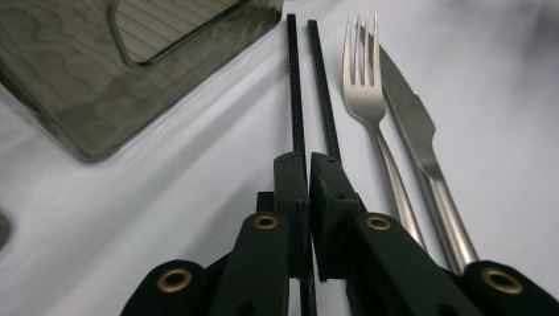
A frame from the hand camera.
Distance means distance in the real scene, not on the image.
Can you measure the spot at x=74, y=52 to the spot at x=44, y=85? About 1.4 cm.
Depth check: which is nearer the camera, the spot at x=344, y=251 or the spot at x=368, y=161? The spot at x=344, y=251.
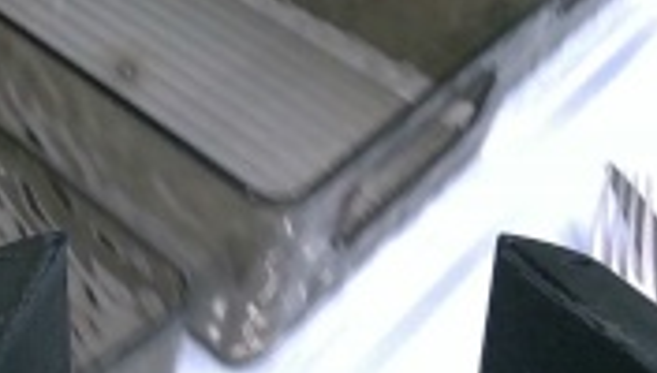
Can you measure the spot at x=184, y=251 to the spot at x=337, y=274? About 5.9 cm.
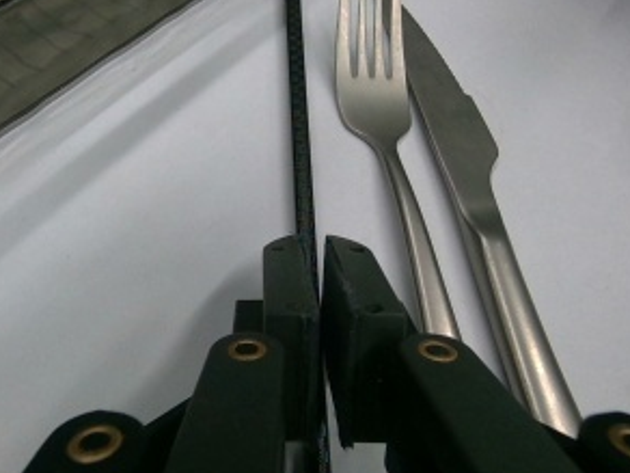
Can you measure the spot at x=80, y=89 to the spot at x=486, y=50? About 14.2 cm.
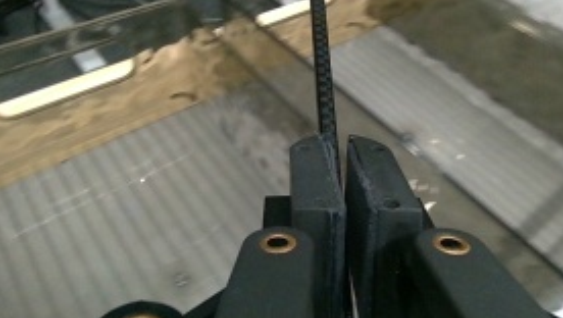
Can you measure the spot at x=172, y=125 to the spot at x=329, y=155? About 22.1 cm.
